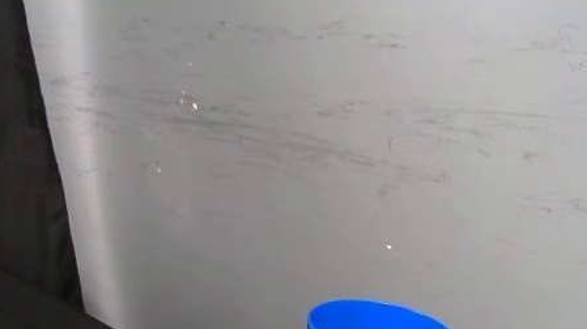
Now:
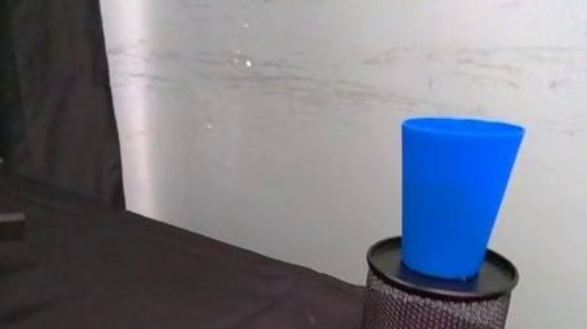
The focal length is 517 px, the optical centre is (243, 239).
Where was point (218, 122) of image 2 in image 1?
[168, 166]
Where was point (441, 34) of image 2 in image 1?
[400, 89]
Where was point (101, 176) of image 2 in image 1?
[44, 224]
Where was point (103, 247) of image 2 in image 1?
out of view
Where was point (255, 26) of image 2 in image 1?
[200, 66]
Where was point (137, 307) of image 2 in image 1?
out of view
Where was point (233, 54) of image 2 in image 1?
[178, 94]
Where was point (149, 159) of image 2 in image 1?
[100, 199]
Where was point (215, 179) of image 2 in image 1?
[167, 226]
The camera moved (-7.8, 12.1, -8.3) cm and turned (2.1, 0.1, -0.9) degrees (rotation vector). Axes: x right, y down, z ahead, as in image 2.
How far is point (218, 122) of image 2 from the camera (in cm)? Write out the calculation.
Same point in image 1: (168, 166)
Lens distortion: small
With the camera's turn undone = (168, 166) rotated by (-2.1, -0.1, 0.9) degrees = (168, 184)
Shift in y = 184 - 122 = 62 px
Pixels from centre = 184 - 239 = -55 px
Depth = (focal length * move down - pixels from centre * move ahead) / shift = (517 * 12.1 - (-55) * (-8.3)) / 62 = (6255.7 - 456.5) / 62 = 5799.2 / 62 = 93.5 cm
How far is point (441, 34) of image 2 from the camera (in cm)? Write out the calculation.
Same point in image 1: (400, 89)
Lens distortion: small
With the camera's turn undone = (400, 89) rotated by (-2.1, -0.1, 0.9) degrees = (400, 112)
Shift in y = 112 - 34 = 78 px
Pixels from centre = 112 - 239 = -127 px
Depth = (focal length * move down - pixels from centre * move ahead) / shift = (517 * 12.1 - (-127) * (-8.3)) / 78 = (6255.7 - 1054.1) / 78 = 5201.6 / 78 = 66.7 cm
